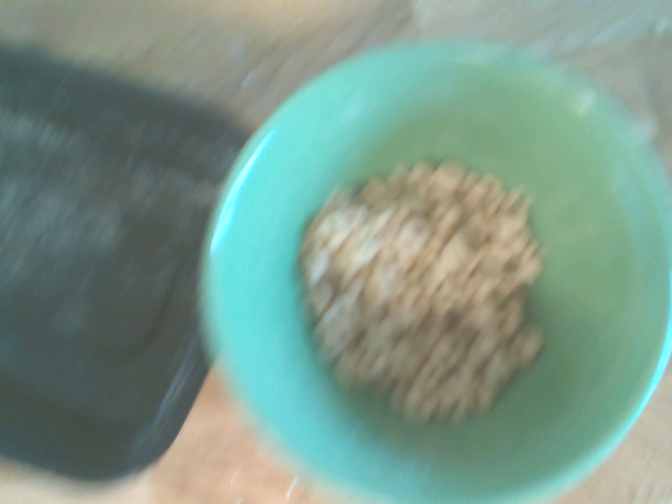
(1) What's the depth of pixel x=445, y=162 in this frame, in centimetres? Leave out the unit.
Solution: 28
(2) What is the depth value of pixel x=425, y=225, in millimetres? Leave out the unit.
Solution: 272
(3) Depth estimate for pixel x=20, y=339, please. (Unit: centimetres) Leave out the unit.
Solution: 28
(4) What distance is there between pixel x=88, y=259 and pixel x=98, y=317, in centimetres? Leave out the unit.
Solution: 3
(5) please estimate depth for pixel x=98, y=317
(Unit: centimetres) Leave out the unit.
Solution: 28
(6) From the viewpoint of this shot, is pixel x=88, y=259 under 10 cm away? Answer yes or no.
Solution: No
